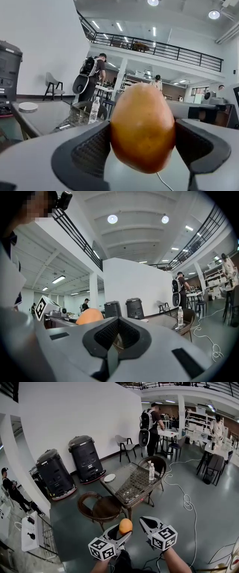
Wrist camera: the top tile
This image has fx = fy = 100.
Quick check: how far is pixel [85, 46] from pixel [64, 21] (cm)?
128 centimeters

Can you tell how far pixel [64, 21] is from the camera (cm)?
209 centimeters

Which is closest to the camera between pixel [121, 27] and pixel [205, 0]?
pixel [205, 0]

